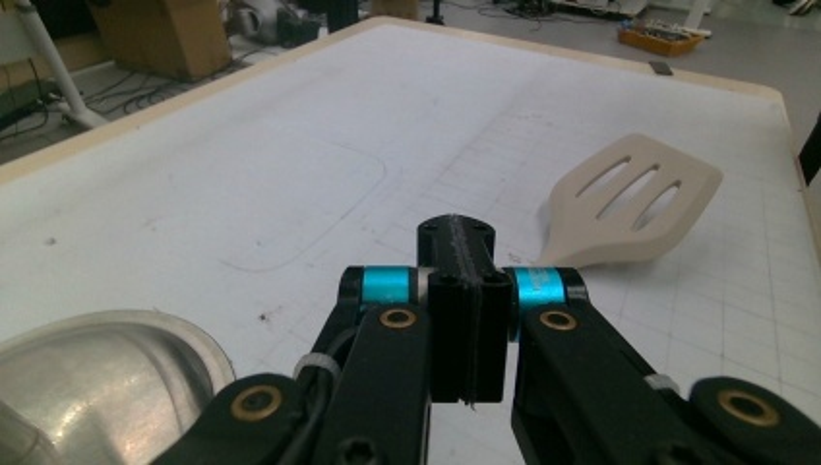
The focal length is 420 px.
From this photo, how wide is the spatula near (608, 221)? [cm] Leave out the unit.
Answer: 7.8
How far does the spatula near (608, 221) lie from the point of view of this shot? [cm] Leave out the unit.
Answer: 24.9
